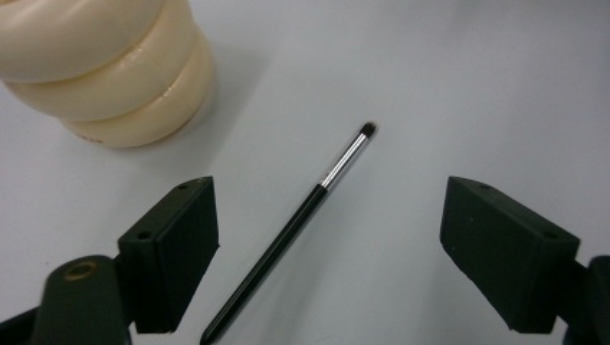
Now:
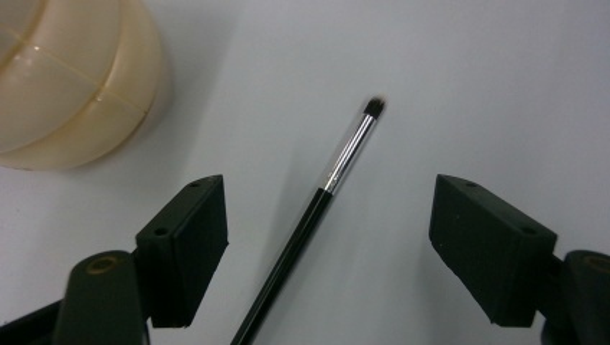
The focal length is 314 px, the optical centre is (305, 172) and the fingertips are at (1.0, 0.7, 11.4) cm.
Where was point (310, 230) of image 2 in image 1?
[296, 229]
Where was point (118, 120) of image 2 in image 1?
[173, 114]
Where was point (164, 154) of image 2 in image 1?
[200, 148]
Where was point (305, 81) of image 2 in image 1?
[317, 105]
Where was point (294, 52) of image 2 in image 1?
[311, 84]
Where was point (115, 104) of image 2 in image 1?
[175, 101]
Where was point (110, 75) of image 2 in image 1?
[176, 79]
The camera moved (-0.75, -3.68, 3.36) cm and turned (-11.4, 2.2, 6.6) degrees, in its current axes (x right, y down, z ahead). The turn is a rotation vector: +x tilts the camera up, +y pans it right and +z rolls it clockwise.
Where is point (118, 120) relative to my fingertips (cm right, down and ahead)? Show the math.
Same point in image 1: (173, 114)
Lens distortion: small
Without the rotation = (173, 114) rotated by (11.4, -2.2, -6.6) degrees = (141, 62)
Disparity in y = 62 − 120 = -58 px
Pixels from centre = 62 − 172 = -110 px
Depth = (focal length × move down − pixels from centre × move ahead) / disparity = (314 × (-3.68) − (-110) × 3.36) / (-58) = (-1155.52 − (-369.6)) / (-58) = -785.92 / (-58) = 13.6 cm
Right of the camera = (x − centre x) × depth / focal length = (118 − 305) × 13.6 / 314 = -8.1 cm
Down from the camera = (y − centre y) × depth / focal length = (120 − 172) × 13.6 / 314 = -2.3 cm
From the fingertips = (right, down, depth) − fingertips = (-8.1, -2.3, 13.6) − (1.0, 0.7, 11.4) = (-9.1, -3.0, 2.2) cm
Between the fingers? no
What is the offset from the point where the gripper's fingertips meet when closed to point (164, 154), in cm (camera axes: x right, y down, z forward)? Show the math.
Same point in image 1: (200, 148)
Lens distortion: small
Without the rotation = (200, 148) rotated by (11.4, -2.2, -6.6) degrees = (177, 96)
Disparity in y = 96 − 154 = -58 px
Pixels from centre = 96 − 172 = -76 px
Depth = (focal length × move down − pixels from centre × move ahead) / disparity = (314 × (-3.68) − (-76) × 3.36) / (-58) = (-1155.52 − (-255.36)) / (-58) = -900.16 / (-58) = 15.5 cm
Right of the camera = (x − centre x) × depth / focal length = (164 − 305) × 15.5 / 314 = -7.0 cm
Down from the camera = (y − centre y) × depth / focal length = (154 − 172) × 15.5 / 314 = -0.9 cm
From the fingertips = (right, down, depth) − fingertips = (-7.0, -0.9, 15.5) − (1.0, 0.7, 11.4) = (-8.0, -1.6, 4.1) cm
Between the fingers? no
